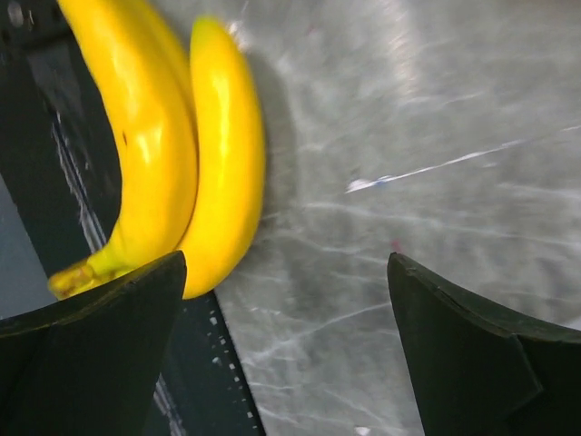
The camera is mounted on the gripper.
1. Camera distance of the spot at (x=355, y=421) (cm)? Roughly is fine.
That's 26 centimetres.
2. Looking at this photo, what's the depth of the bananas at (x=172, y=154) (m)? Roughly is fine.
Roughly 0.18 metres.
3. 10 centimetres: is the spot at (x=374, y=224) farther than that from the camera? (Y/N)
Y.
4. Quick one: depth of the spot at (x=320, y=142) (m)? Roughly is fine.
Roughly 0.22 metres.
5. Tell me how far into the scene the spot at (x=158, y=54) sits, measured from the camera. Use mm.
Roughly 185 millimetres from the viewpoint.
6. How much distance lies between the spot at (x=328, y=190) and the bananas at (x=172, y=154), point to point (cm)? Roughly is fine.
About 10 centimetres apart.
